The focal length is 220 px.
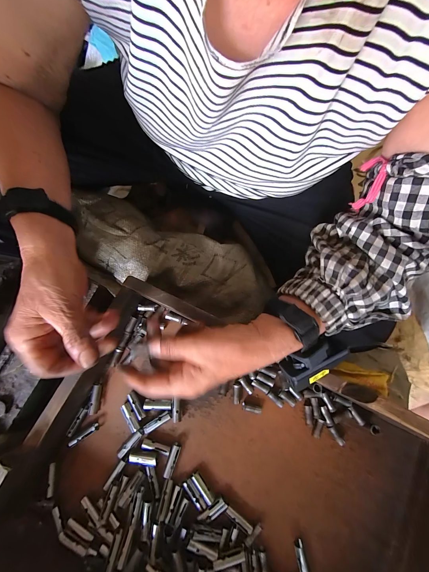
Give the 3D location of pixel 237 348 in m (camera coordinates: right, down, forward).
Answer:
(0.021, 0.057, 0.201)

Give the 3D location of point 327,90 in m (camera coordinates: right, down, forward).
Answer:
(0.089, -0.155, 0.176)

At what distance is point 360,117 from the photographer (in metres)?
0.194

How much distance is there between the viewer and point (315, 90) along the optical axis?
7.09 inches

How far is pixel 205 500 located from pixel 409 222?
0.384 meters

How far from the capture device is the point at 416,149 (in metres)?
0.192

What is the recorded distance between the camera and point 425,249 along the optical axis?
0.213 meters

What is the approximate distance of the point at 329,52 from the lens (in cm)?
15.9

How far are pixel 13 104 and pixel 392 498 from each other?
633 mm

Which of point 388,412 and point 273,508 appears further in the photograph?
point 273,508

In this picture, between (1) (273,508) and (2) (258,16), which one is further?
(1) (273,508)

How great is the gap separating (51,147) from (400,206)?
384 millimetres

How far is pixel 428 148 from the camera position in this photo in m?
0.185

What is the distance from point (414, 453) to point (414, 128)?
377 millimetres

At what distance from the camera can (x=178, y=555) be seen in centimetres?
24.7

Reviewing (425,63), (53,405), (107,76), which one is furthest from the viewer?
(107,76)

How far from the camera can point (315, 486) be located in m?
0.284

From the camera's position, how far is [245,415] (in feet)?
0.990

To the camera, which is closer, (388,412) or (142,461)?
(388,412)

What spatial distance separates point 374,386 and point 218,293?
0.260 metres

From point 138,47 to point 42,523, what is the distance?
1.715ft

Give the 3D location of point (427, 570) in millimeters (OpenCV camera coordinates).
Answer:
(220, 295, 231)

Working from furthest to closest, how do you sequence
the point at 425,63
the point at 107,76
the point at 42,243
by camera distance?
1. the point at 107,76
2. the point at 42,243
3. the point at 425,63
